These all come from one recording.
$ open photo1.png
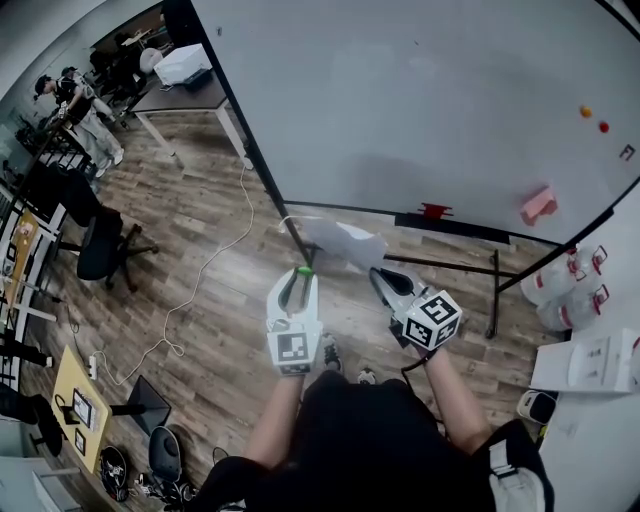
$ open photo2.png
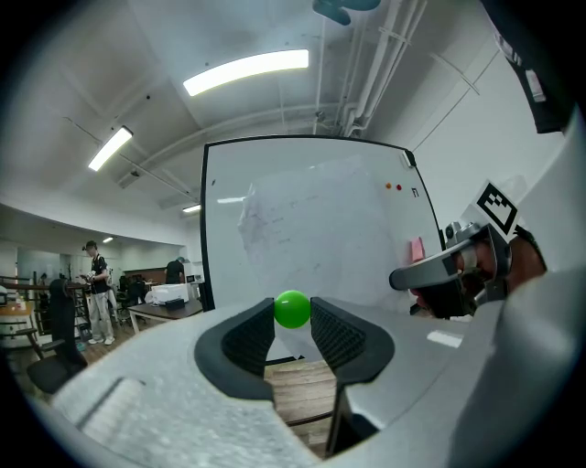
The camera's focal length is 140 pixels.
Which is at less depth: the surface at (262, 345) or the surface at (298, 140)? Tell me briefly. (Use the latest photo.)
the surface at (262, 345)

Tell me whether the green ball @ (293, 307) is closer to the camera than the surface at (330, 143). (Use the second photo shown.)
Yes

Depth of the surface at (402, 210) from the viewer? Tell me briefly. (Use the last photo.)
The surface at (402, 210) sits about 23.0 in away.

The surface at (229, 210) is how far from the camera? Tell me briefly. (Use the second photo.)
Its depth is about 18.4 in.

